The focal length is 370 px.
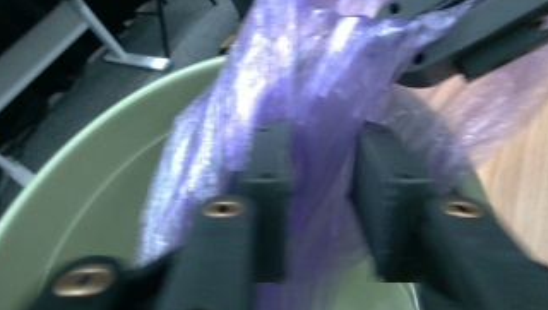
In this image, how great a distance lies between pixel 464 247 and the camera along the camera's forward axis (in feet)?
0.195

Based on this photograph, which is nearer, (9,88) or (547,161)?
(547,161)

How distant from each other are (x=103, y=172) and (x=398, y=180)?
0.193 meters

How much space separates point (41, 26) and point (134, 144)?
6.151 ft

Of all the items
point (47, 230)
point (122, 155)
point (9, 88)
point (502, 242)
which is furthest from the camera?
point (9, 88)

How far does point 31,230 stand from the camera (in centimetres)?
19.6

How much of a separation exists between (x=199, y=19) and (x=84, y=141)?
6.364 ft

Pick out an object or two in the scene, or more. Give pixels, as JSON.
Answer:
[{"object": "bag", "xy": [314, 53]}]

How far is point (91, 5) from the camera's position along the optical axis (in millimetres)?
1835

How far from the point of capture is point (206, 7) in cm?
203.9

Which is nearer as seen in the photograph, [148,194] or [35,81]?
[148,194]

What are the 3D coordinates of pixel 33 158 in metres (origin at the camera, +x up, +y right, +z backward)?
(-0.015, -1.101, -1.745)

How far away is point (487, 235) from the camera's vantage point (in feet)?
0.205

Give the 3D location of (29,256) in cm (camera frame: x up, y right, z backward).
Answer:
(-5.1, -12.3, -19.3)

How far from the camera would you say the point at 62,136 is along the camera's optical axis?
176.9 cm

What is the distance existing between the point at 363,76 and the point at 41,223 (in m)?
0.188

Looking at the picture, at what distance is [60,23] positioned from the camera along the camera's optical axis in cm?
176.4

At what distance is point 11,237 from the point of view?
188 millimetres
